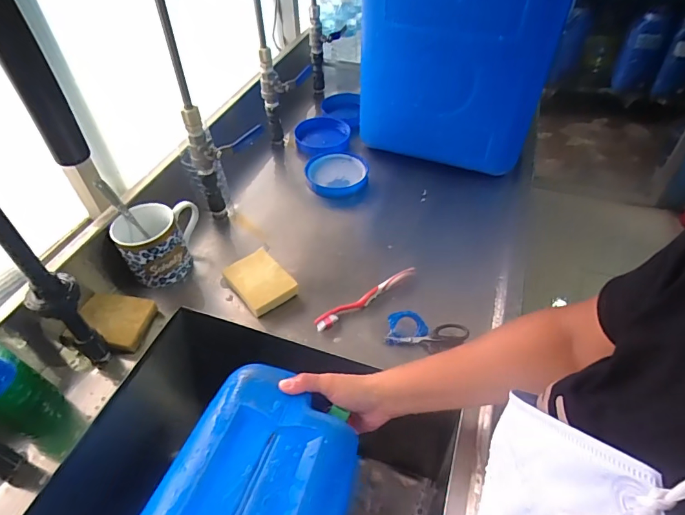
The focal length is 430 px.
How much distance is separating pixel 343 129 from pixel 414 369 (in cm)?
64.3

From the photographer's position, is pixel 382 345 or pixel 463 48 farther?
pixel 463 48

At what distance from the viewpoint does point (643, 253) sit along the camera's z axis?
200.7cm

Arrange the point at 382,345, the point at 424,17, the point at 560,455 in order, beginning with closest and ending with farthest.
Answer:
the point at 560,455, the point at 382,345, the point at 424,17

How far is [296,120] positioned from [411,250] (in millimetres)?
577

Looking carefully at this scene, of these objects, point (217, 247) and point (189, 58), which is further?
point (189, 58)

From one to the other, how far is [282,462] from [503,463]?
0.21 meters

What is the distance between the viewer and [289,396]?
1.570ft

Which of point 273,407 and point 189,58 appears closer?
point 273,407

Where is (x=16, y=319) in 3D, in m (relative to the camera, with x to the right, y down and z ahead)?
(-0.424, 0.080, 0.559)

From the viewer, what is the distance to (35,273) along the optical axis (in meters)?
0.46

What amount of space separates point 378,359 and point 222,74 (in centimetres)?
115.4

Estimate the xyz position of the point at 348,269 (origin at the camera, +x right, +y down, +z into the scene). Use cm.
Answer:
(1.0, 1.9, 69.9)

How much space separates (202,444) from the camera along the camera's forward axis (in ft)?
1.42

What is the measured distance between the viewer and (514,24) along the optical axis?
0.65 m

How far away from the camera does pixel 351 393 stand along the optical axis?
483mm

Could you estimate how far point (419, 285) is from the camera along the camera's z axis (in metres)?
0.69

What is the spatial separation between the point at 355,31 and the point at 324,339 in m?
0.92

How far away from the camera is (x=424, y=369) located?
18.80 inches

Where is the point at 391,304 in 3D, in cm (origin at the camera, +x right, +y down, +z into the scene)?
(7.6, 7.3, 66.5)

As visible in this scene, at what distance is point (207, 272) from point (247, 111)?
37.2 cm

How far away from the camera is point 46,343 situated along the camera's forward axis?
0.58 m

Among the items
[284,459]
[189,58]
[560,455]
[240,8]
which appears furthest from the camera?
[189,58]
